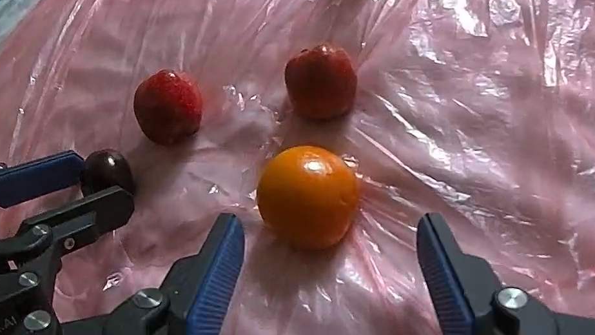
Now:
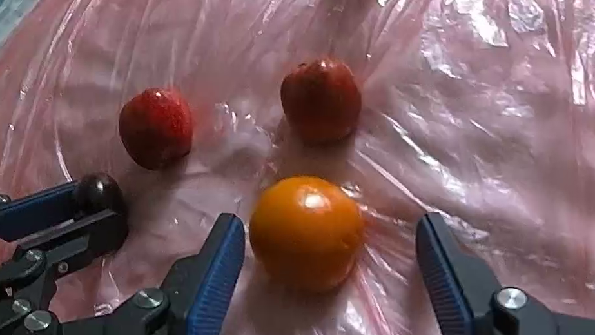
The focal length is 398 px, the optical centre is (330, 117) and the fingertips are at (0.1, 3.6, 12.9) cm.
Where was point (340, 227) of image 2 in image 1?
[339, 188]
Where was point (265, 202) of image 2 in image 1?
[273, 167]
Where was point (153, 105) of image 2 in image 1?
[167, 84]
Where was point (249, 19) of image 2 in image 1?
[254, 11]
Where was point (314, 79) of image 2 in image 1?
[315, 61]
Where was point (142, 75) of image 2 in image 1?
[152, 62]
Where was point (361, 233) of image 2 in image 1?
[357, 197]
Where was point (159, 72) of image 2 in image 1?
[169, 59]
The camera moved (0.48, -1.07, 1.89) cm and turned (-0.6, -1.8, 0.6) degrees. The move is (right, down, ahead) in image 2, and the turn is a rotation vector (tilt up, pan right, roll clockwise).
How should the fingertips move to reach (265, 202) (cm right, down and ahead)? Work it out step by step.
Match in image 1: (273, 167)
Lens distortion: small
With the camera's turn undone = (273, 167) rotated by (0.6, 1.8, -0.6) degrees = (286, 163)
Disparity in y = 163 − 202 = -39 px
Pixels from centre = 163 − 117 = 46 px
Depth = (focal length × move down − pixels from centre × move ahead) / disparity = (398 × (-1.07) − 46 × 1.89) / (-39) = (-425.86 − 86.94) / (-39) = -512.8 / (-39) = 13.1 cm
Right of the camera = (x − centre x) × depth / focal length = (265 − 330) × 13.1 / 398 = -2.1 cm
Down from the camera = (y − centre y) × depth / focal length = (202 − 117) × 13.1 / 398 = 2.8 cm
Offset = (right, down, depth) − fingertips = (-2.1, 2.8, 13.1) − (0.1, 3.6, 12.9) = (-2.2, -0.8, 0.2) cm
Would closing now pinch that exact spot? maybe
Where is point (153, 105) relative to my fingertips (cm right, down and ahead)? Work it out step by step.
Match in image 1: (167, 84)
Lens distortion: too large to triangulate
Depth ≈ 15.4 cm
Right of the camera ≈ -7.4 cm
Down from the camera ≈ -0.5 cm
Offset = (right, down, depth) − fingertips = (-7.4, -0.5, 15.4) − (0.1, 3.6, 12.9) = (-7.5, -4.1, 2.5) cm
Would closing now pinch that exact spot? no
